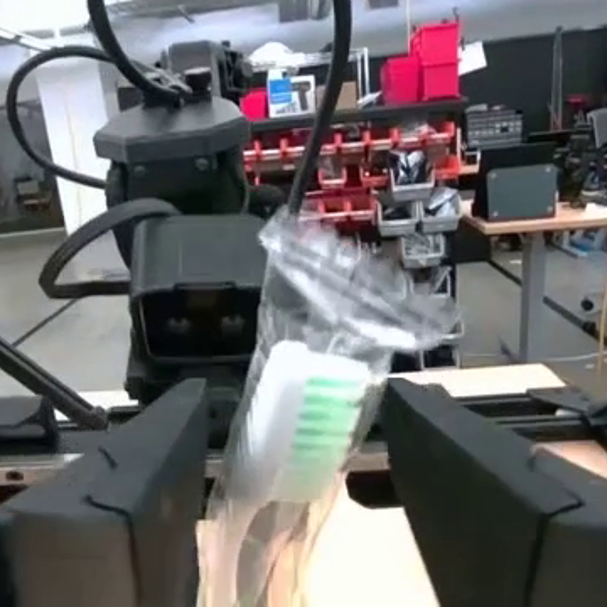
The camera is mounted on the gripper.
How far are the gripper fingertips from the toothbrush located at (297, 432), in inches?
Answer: Something like 0.6 in.
